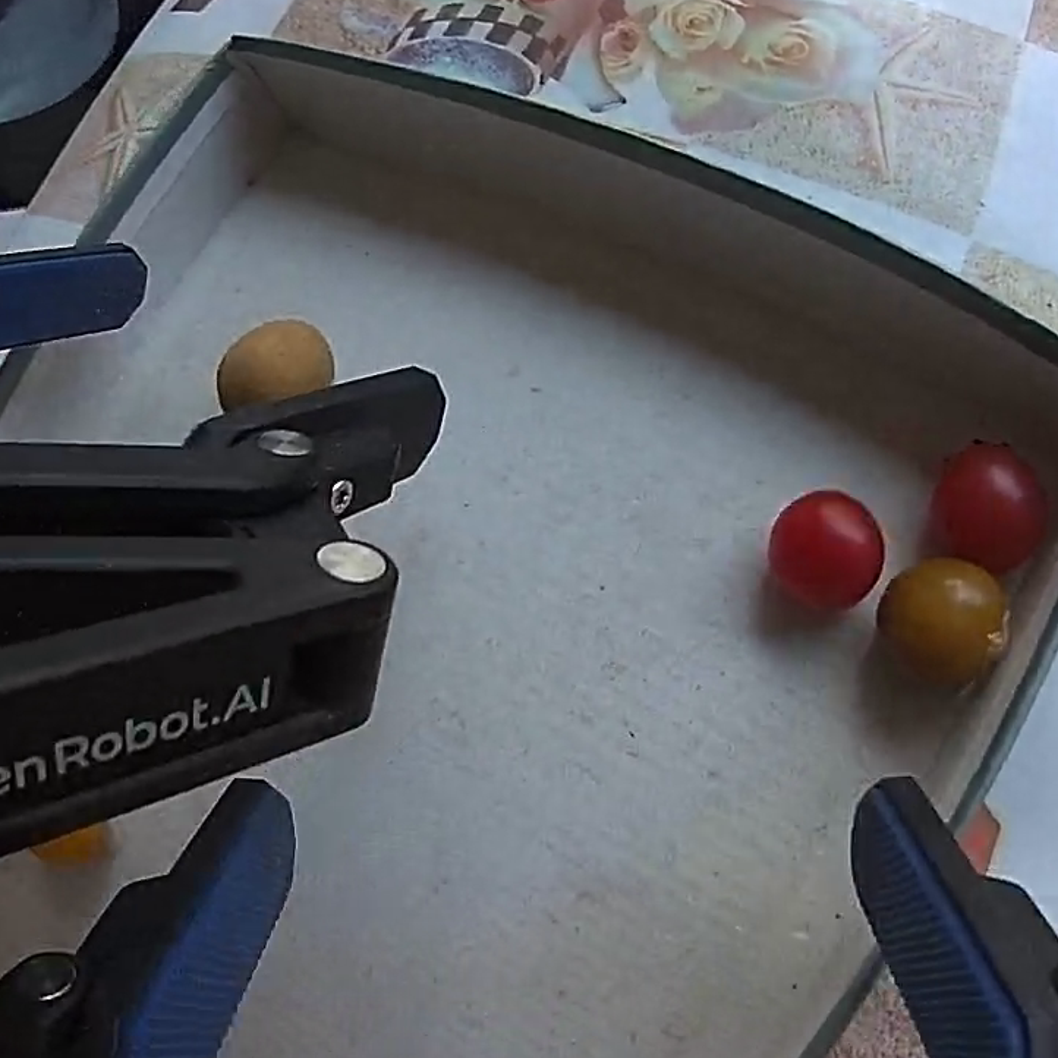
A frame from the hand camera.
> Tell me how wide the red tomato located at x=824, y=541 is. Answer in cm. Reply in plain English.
The red tomato located at x=824, y=541 is roughly 2.0 centimeters across.
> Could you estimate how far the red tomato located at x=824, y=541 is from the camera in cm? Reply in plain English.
The z-distance from the camera to the red tomato located at x=824, y=541 is 14.9 centimeters.
